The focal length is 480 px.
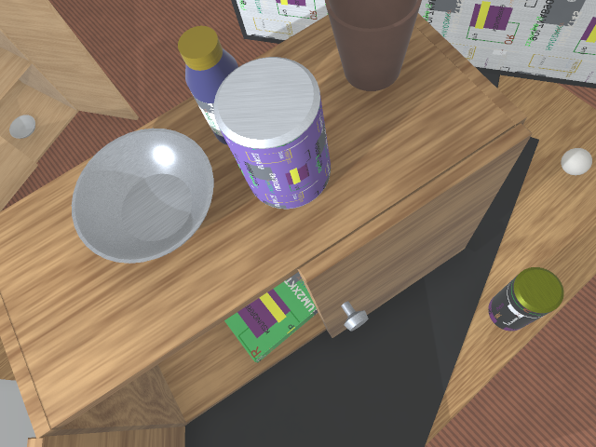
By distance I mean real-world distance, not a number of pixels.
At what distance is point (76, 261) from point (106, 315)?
0.196 ft

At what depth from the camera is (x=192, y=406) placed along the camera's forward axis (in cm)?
66.0

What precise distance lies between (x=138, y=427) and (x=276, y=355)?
208mm

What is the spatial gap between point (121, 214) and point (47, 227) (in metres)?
0.073

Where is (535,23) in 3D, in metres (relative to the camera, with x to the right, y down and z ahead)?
(0.297, -0.250, 0.605)

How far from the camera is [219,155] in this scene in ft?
1.455

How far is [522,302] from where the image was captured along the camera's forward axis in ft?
1.771

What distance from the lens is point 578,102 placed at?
765 mm

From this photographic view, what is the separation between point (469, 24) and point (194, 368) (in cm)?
59.7

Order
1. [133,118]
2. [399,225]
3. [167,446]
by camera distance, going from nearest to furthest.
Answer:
[399,225], [167,446], [133,118]

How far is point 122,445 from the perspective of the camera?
48.8 cm

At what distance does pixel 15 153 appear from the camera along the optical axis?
168.6 cm

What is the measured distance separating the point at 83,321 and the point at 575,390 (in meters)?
1.331

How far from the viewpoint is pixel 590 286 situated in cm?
138.2

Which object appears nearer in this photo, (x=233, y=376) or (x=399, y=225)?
(x=399, y=225)

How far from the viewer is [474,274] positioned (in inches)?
27.03

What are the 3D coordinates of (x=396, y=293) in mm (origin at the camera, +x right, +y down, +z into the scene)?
(138, 99, 678)

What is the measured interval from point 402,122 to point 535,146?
0.417 meters

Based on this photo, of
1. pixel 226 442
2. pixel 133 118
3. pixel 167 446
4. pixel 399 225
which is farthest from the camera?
pixel 133 118

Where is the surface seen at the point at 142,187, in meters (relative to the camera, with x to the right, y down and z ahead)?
(-0.141, -0.032, 0.437)

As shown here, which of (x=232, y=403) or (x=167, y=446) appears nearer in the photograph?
(x=167, y=446)

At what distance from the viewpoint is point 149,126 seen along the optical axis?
0.466 m
